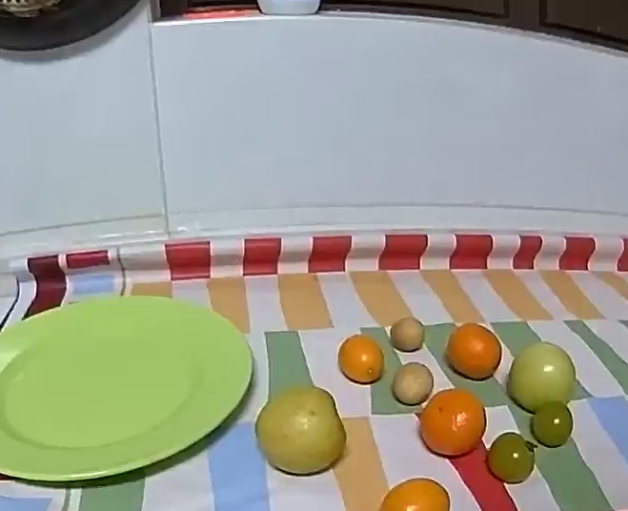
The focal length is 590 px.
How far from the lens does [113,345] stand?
0.435m

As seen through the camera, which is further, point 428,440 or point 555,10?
point 555,10

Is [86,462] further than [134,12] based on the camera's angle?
No

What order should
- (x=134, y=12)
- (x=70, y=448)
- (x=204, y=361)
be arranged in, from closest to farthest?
1. (x=70, y=448)
2. (x=204, y=361)
3. (x=134, y=12)

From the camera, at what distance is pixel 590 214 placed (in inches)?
24.85

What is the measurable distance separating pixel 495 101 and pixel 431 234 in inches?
6.07

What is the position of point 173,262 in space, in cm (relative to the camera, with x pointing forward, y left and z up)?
(55.1, 13.3, -0.5)

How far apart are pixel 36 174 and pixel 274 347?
0.288 m

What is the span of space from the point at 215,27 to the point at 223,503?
0.401 m

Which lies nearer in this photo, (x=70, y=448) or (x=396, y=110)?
(x=70, y=448)

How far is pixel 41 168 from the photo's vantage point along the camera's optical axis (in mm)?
517

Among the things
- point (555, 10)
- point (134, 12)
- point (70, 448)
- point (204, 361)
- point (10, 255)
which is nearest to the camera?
point (70, 448)

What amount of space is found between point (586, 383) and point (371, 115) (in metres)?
0.307

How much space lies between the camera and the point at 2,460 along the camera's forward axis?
0.956ft

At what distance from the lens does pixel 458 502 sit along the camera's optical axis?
302mm

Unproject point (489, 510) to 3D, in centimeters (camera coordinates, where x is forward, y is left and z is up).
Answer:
(29.5, -10.2, -13.6)

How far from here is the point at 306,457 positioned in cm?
30.4

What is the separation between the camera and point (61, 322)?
0.449m

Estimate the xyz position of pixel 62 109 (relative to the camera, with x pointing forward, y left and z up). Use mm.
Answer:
(500, 225, 145)

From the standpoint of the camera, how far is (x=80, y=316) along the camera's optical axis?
18.14 inches

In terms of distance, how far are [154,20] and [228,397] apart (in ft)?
1.164

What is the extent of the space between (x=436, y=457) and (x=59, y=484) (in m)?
0.229

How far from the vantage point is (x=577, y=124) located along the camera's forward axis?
58.8cm
